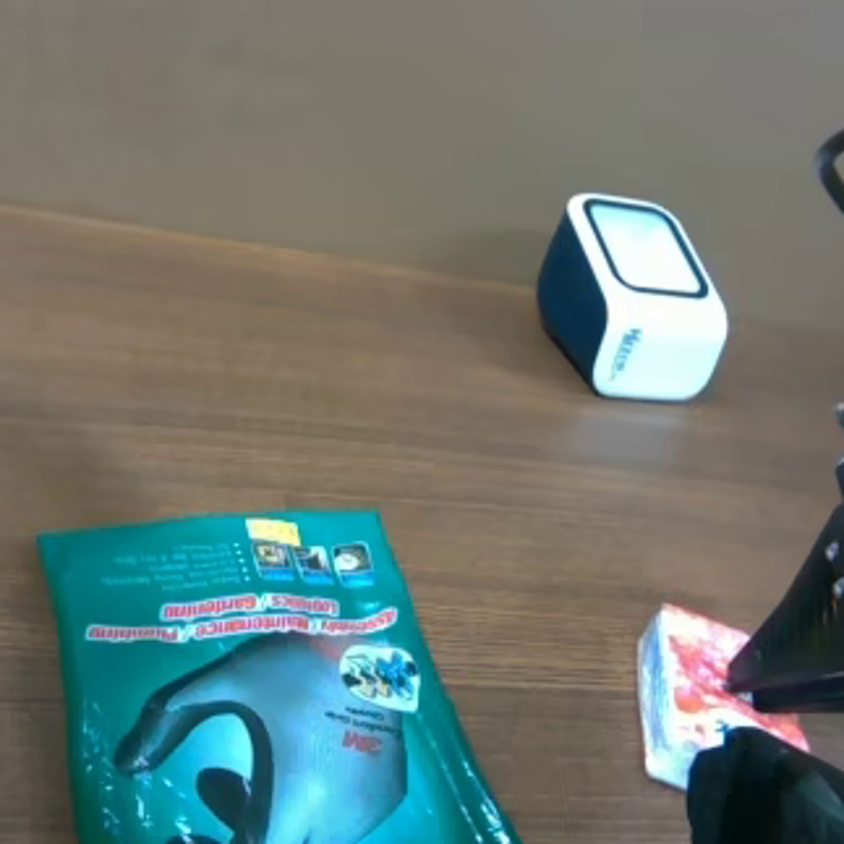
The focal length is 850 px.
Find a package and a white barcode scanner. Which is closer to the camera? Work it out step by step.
Package: at (288, 813), depth: about 24.6 cm
White barcode scanner: at (631, 301), depth: about 50.5 cm
Depths: 24.6 < 50.5
Closer: package
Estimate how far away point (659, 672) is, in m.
0.323
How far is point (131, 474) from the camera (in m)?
0.379
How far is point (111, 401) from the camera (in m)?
0.420
